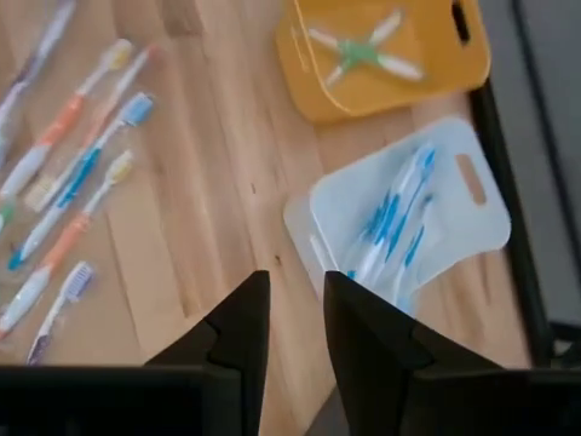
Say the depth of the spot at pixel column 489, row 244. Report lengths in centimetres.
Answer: 41.0 centimetres.
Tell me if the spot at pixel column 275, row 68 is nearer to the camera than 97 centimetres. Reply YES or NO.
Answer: YES.
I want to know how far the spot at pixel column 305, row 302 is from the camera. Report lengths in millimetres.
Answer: 401 millimetres.
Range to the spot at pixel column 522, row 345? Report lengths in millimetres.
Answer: 514 millimetres.
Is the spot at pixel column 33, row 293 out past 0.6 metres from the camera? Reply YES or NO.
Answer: NO.
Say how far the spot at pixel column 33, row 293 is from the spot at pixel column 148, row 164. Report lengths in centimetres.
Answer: 14.3 centimetres.
